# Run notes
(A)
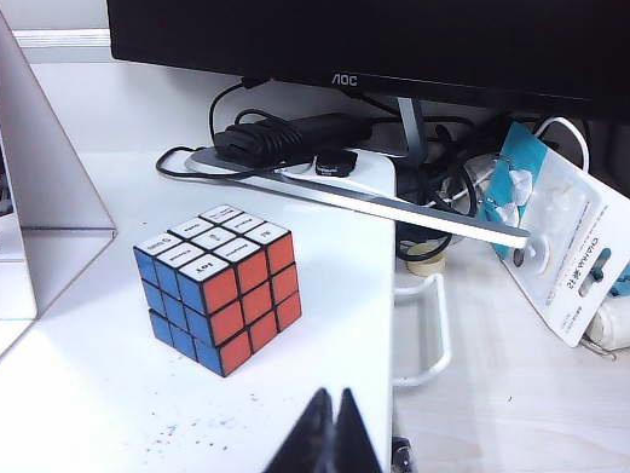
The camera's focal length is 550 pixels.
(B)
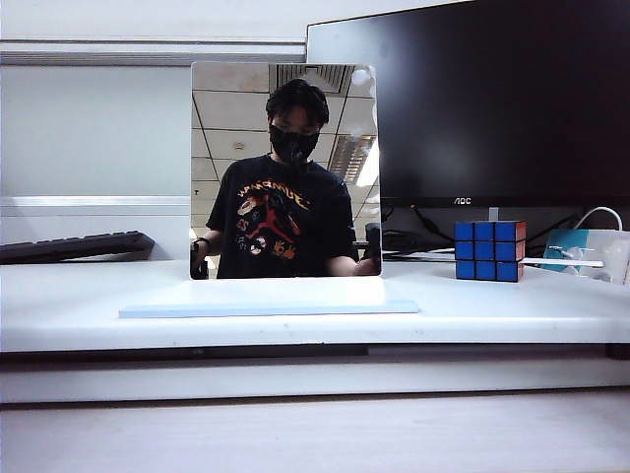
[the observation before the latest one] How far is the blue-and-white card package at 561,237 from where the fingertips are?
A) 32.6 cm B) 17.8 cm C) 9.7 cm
A) 32.6 cm
